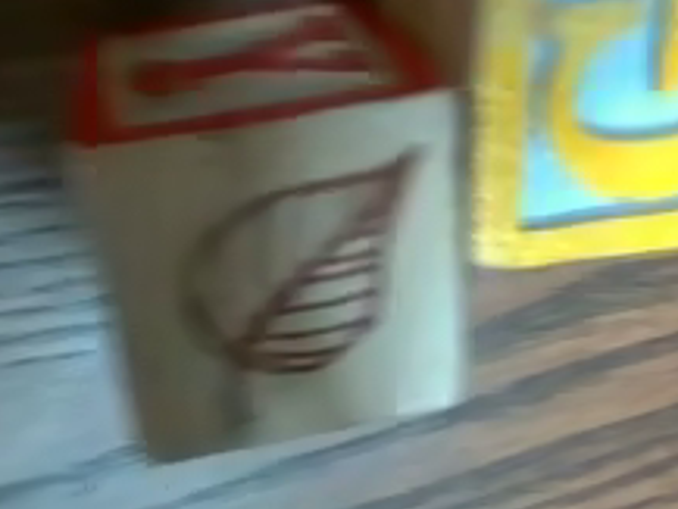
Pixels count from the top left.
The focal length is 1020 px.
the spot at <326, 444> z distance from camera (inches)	5
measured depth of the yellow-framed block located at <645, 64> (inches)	3
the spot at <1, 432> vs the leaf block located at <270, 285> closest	leaf block located at <270, 285>
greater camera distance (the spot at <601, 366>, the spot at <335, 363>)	spot at <601, 366>
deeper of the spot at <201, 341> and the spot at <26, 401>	spot at <26, 401>
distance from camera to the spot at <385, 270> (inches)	3
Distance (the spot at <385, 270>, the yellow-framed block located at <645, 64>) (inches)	1
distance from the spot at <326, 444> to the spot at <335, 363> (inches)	2
